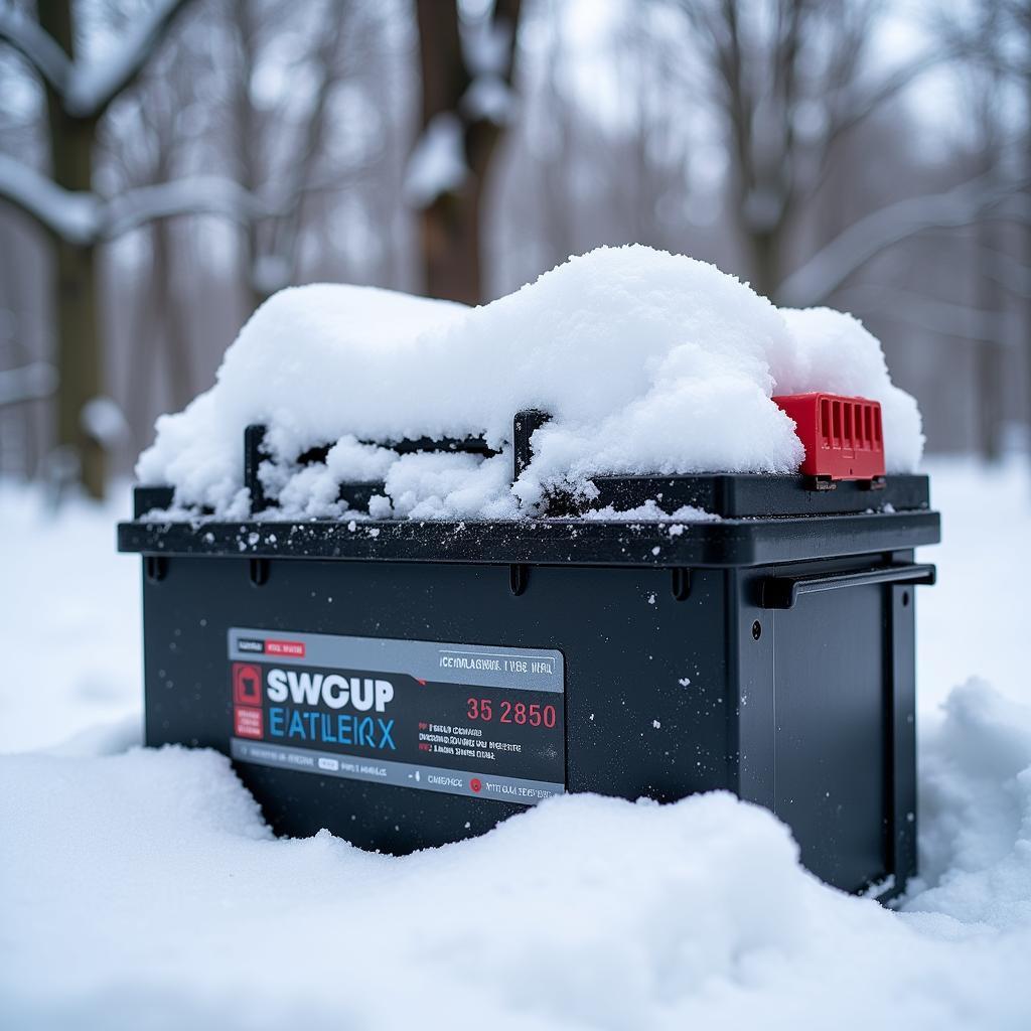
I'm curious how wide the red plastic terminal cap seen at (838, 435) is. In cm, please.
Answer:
5.3
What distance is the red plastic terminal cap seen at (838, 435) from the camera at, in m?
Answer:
0.646
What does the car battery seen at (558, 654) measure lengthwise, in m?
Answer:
0.332
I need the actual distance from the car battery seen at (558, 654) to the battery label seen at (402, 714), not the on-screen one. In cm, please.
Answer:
8.7
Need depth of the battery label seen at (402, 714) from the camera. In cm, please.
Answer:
67.1
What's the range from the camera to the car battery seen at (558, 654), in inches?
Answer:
24.7
